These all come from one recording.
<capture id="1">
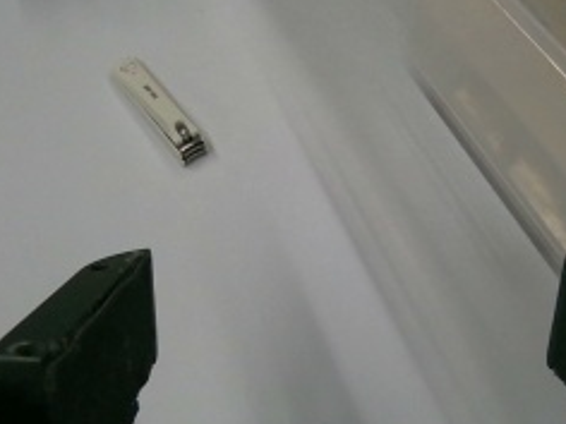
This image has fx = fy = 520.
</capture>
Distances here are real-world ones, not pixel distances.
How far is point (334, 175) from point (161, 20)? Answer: 13.7 centimeters
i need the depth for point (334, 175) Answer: 21.7 centimeters
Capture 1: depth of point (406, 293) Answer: 18.6 centimeters
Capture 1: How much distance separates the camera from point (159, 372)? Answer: 17.9 centimeters
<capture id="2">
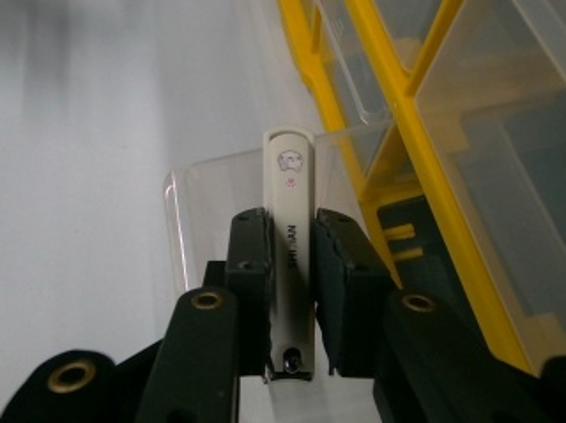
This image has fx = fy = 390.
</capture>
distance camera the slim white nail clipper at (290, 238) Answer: 9.1 centimeters
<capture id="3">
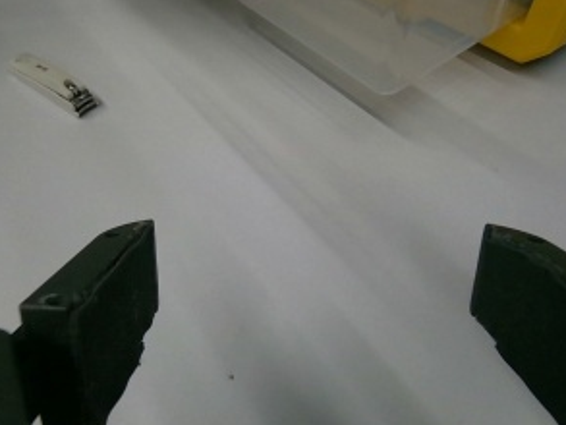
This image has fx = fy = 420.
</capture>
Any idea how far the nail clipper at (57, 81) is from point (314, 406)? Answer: 20.3 centimeters
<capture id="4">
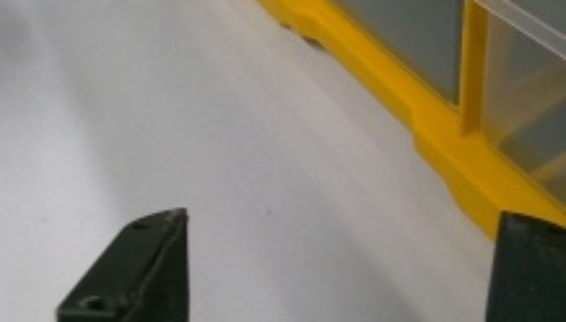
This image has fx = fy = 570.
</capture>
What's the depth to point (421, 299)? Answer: 19.0 centimeters
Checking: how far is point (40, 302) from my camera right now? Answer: 22.6 centimeters
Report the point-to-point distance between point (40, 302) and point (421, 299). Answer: 15.1 centimeters
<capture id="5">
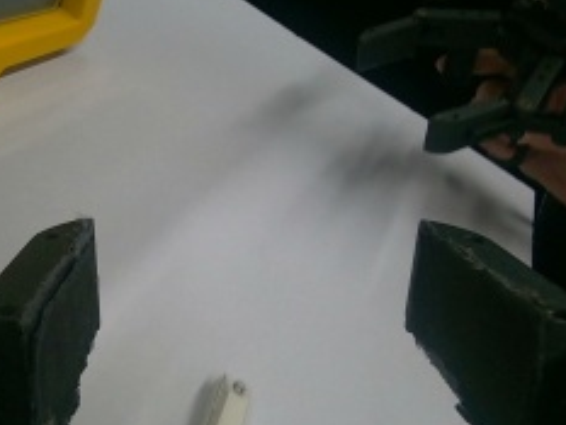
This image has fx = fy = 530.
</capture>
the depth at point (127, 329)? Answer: 19.8 centimeters
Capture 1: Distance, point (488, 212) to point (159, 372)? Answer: 13.7 centimeters
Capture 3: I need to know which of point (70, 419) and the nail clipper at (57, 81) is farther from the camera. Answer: the nail clipper at (57, 81)
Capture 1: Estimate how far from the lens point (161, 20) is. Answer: 28.1 centimeters
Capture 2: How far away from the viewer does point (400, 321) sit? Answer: 6.3 centimeters
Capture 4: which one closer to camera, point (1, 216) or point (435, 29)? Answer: point (435, 29)
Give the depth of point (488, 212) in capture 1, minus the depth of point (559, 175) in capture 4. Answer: 3.4 centimeters
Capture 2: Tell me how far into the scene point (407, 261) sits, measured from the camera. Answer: 23.9 centimeters
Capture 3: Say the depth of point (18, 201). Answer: 18.3 centimeters
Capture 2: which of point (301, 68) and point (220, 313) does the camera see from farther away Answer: point (301, 68)
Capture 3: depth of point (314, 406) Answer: 12.5 centimeters
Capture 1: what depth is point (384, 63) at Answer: 25.0 centimeters
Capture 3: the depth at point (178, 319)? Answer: 14.5 centimeters
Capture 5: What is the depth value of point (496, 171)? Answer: 48.6 centimeters
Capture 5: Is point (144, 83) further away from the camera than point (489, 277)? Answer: yes
